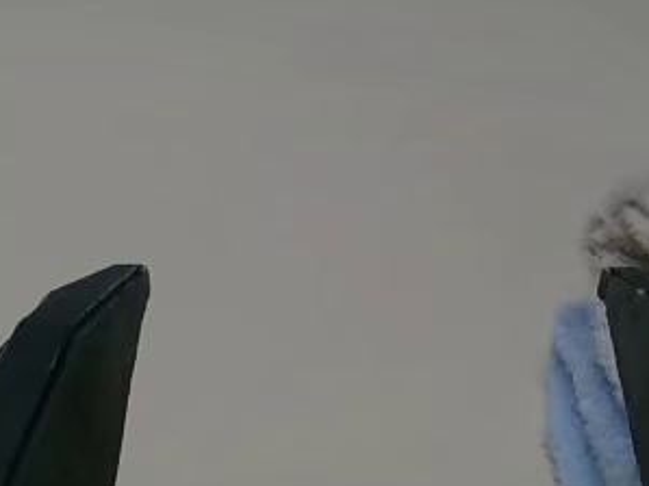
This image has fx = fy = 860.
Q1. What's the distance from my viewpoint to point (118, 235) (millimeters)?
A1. Close to 287mm.

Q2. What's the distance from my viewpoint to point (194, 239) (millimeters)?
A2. Close to 287mm.

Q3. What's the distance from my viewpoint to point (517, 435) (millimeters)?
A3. Close to 224mm.

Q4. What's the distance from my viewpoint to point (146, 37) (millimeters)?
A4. Close to 441mm.

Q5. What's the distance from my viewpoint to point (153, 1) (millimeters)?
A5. Close to 491mm.

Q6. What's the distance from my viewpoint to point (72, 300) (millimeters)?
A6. Close to 105mm.

